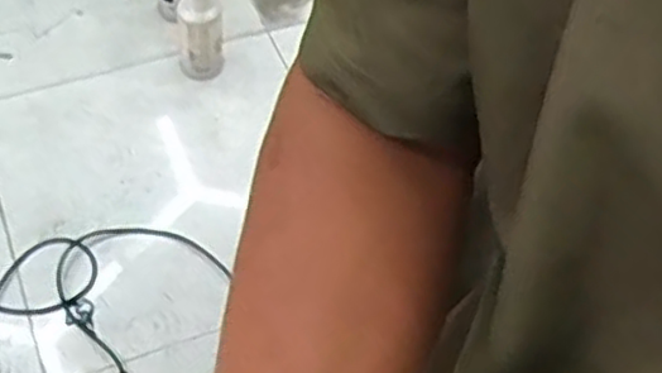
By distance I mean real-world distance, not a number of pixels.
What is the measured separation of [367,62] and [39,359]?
3.858 feet

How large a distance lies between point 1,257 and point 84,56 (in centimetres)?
47.3

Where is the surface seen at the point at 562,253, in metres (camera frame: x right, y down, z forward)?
(0.072, 0.021, 0.265)

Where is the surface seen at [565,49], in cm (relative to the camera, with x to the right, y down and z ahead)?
(6.2, -3.6, 22.7)

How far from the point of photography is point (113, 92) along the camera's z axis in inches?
65.29

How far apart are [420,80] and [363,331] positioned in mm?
95

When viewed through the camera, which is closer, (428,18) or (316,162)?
(428,18)

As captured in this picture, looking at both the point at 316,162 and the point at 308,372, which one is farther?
the point at 316,162

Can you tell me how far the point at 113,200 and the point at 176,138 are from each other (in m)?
0.20

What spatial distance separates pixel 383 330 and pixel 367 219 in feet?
0.15

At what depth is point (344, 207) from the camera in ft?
1.06

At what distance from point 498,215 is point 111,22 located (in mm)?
1563

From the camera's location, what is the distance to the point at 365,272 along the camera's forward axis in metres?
0.32

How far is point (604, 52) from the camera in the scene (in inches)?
8.60

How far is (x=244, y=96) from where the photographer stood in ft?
5.68

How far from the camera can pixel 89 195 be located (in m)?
1.49

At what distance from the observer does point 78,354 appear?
134.2cm

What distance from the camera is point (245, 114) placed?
67.74 inches

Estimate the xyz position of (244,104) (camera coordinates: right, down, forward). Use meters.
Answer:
(-0.180, -0.170, 1.724)

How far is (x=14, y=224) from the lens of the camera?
148.4 centimetres
